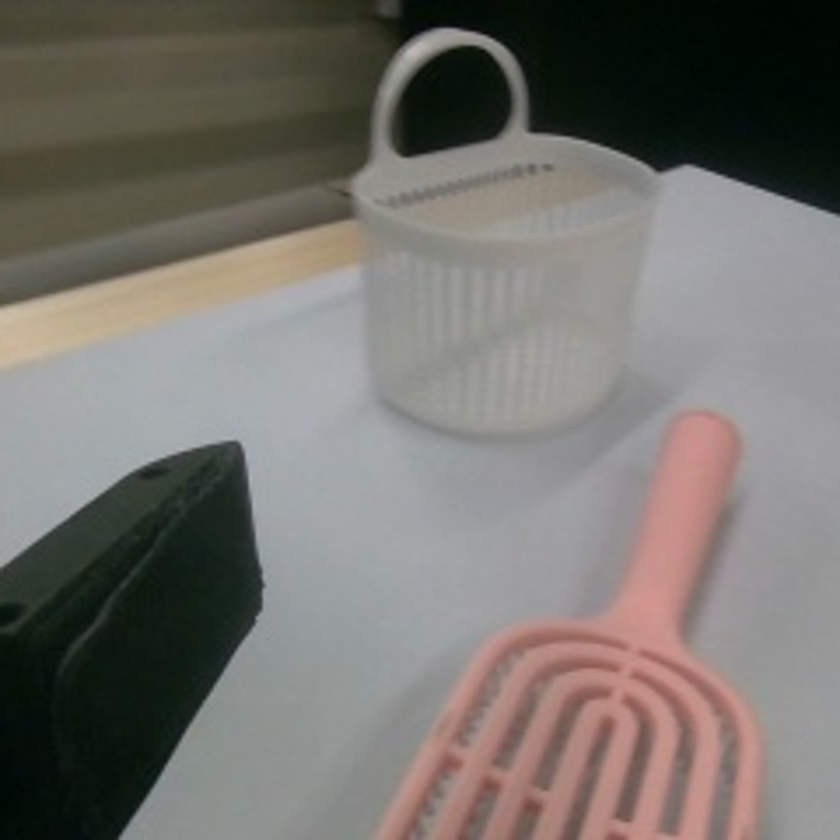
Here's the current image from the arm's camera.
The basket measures 11.6 centimeters across.
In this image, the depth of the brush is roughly 19.2 centimeters.
